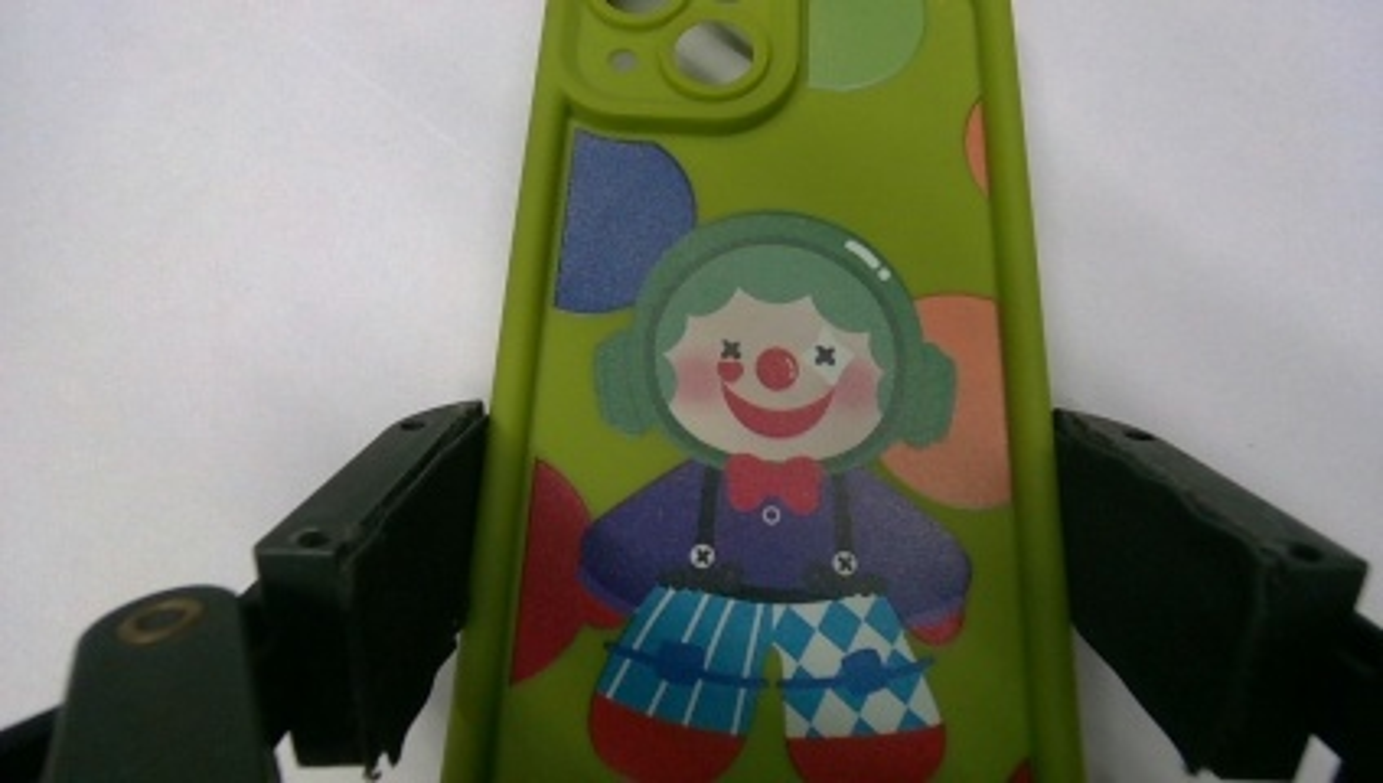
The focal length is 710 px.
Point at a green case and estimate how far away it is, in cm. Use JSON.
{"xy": [771, 595], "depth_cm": 7.8}
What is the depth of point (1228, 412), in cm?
9.7
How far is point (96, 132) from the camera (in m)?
0.12
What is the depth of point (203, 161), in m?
0.11
